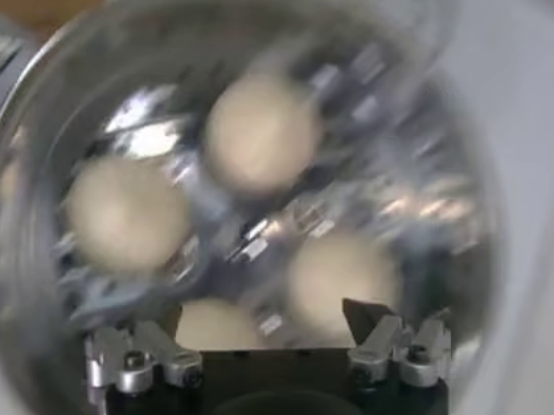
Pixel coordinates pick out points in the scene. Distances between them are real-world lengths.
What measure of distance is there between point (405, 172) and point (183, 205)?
0.547ft

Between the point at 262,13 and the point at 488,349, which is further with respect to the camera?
the point at 488,349

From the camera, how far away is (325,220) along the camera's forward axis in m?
0.326

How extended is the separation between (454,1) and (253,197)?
463mm

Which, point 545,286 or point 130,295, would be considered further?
point 545,286

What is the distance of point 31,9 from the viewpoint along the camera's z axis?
122.1cm

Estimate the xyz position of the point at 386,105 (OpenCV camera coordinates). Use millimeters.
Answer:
(80, -75, 326)

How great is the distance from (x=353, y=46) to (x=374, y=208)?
0.117 metres

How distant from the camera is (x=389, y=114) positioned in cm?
32.9

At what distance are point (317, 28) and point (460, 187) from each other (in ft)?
0.480

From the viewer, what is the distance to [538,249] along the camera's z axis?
555mm

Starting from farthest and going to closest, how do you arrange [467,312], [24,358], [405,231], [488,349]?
[488,349] → [405,231] → [467,312] → [24,358]

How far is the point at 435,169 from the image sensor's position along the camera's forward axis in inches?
12.52

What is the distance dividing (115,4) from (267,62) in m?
0.125

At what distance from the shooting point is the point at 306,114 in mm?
302

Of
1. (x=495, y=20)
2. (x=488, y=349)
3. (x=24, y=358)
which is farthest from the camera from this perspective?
(x=495, y=20)

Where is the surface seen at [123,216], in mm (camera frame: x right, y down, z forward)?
(-92, 5, 257)

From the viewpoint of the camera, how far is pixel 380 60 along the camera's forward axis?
0.304 metres

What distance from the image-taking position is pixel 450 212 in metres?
0.308

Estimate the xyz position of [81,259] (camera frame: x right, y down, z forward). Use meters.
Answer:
(-0.128, 0.034, 0.277)

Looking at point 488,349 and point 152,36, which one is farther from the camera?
point 488,349

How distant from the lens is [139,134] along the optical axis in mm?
306

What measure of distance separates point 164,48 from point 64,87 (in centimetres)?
8.0
